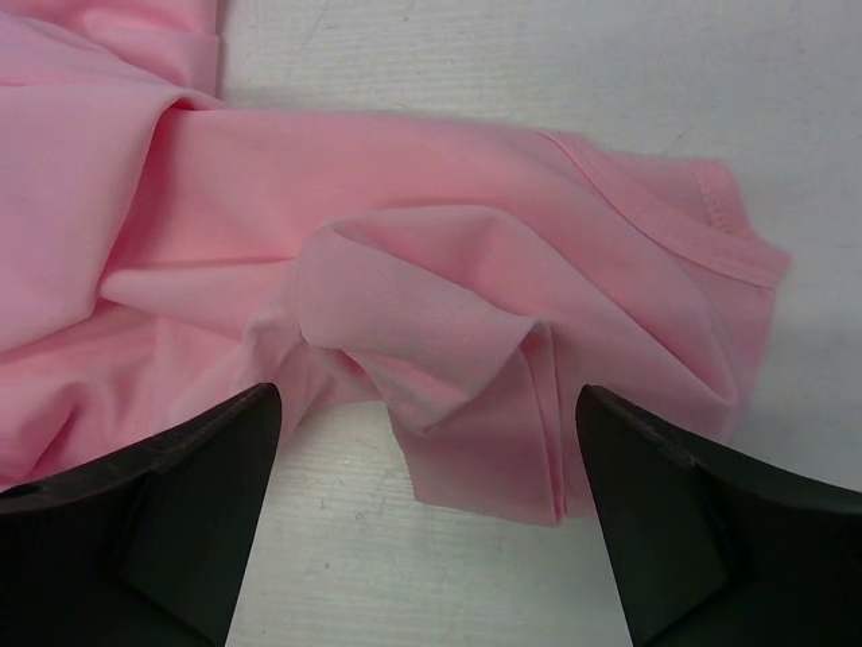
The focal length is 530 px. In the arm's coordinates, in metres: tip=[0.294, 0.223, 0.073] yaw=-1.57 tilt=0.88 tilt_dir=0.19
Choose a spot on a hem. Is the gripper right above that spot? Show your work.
Hem: pixel (486, 403)
Going straight down, the gripper lands at: (422, 385)
Offset right in the image: about 0.017 m
Offset up in the image: about -0.008 m
Image right, in the arm's axes = (cos(yaw), sin(yaw)) = (cos(-1.57), sin(-1.57)) = (0.001, -1.000)
Image up, in the arm's axes = (-sin(yaw), cos(yaw)) = (1.000, 0.001)
Move = offset right * image right + offset up * image up = 0.017 * (0.001, -1.000) + (-0.008) * (1.000, 0.001) = (-0.008, -0.017) m
Goal = tip + move = (0.294, 0.223) + (-0.008, -0.017) = (0.286, 0.206) m
Distance to move = sqrt((-0.008)^2 + (-0.017)^2) = 0.019 m
Lined up (within 0.02 m)? 0.019 < 0.02, so yes
